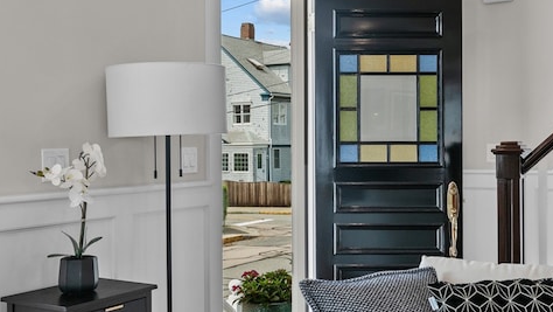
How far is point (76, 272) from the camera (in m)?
2.305
